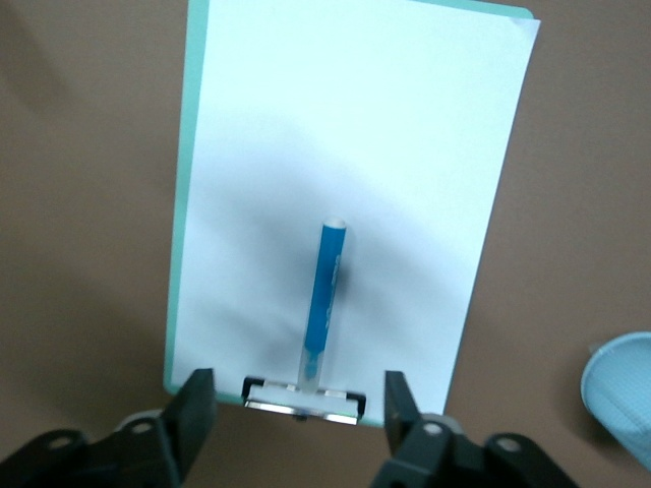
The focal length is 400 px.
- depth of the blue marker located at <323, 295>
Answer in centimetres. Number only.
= 27.8
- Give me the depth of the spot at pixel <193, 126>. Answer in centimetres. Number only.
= 27.0
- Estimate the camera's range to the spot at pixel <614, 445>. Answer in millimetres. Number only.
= 306
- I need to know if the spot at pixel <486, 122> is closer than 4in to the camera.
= nope
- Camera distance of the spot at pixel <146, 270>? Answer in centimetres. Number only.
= 29.3
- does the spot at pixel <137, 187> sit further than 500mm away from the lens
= nope
